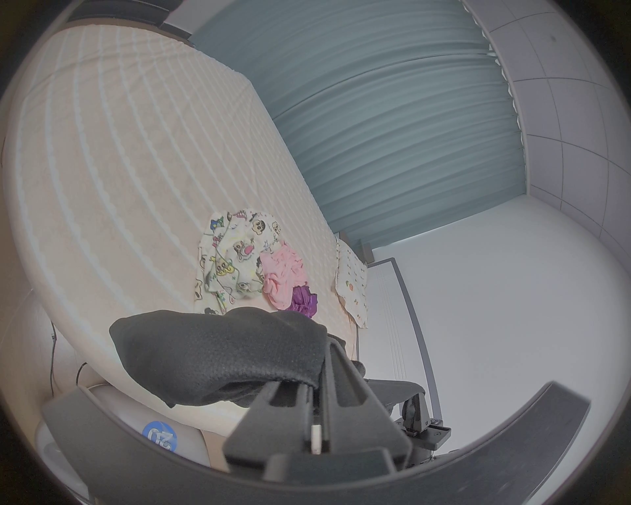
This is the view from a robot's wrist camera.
1. Is pixel (x=265, y=136) more than 16 in from where the picture was taken? Return a boolean.
True
2. Pixel (x=444, y=341) is it farther from camera than pixel (x=156, y=234)? Return a boolean.
True
3. What's the range from the camera to pixel (x=173, y=260)? Roughly is fine.
11 in.
4. What is the true 3D distance from pixel (x=444, y=341) to pixel (x=156, y=234)? Roughly is fine.
53 in.
5. Is the gap between the camera and pixel (x=312, y=382) smaller than 4 in? Return a boolean.
True
6. Would you say pixel (x=205, y=112) is behind pixel (x=393, y=250), depth-wise, from the camera's view? Return a boolean.
False
7. Give me the direct distance from pixel (x=265, y=136) to pixel (x=393, y=250). Roughly is fine.
63 in.
